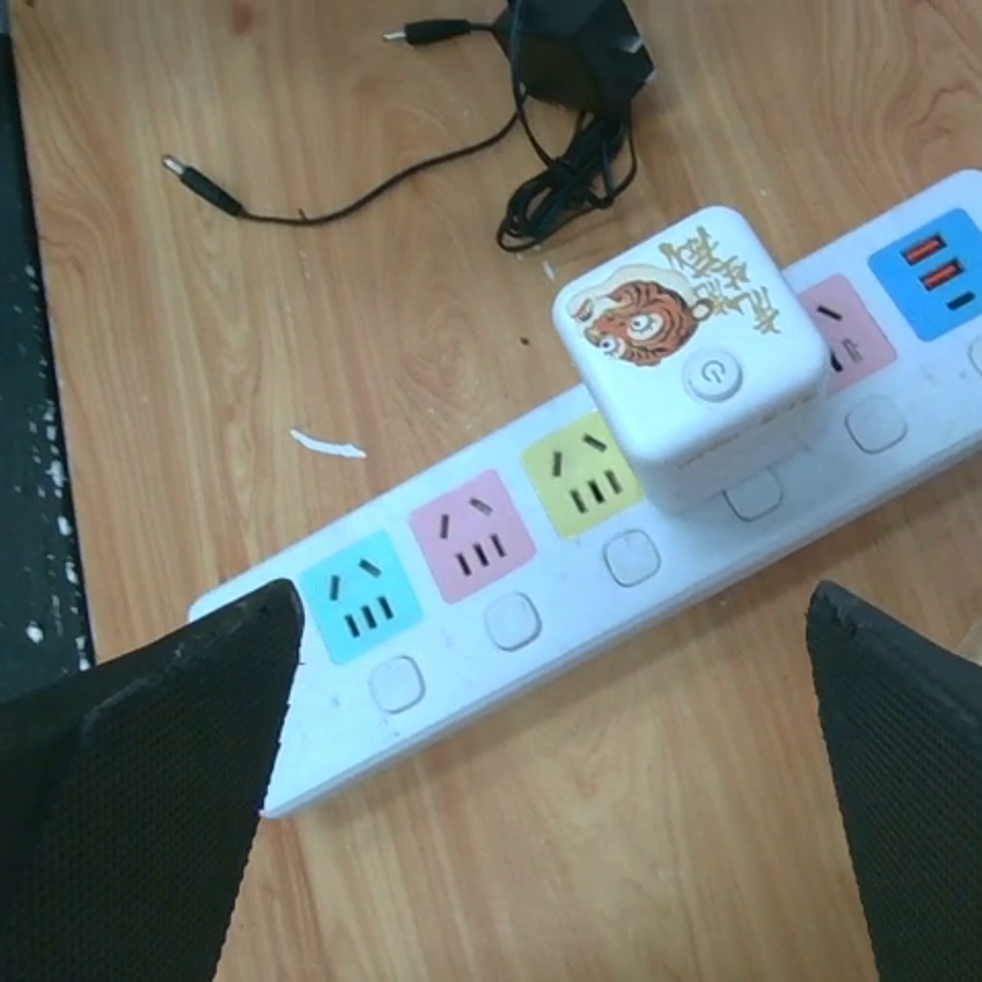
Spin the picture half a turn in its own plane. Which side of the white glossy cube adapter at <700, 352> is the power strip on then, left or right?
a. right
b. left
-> a
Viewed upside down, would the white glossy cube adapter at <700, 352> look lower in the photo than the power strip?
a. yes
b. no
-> a
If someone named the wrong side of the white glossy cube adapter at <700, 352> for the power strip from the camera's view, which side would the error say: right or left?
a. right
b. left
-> a
